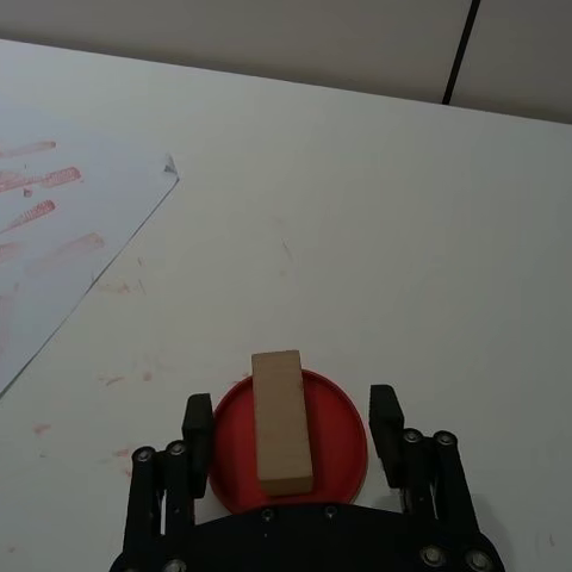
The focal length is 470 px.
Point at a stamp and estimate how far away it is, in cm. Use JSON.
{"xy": [280, 420], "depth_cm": 17.2}
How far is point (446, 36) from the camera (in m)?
0.277
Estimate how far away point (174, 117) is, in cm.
31.3
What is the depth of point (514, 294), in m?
0.228
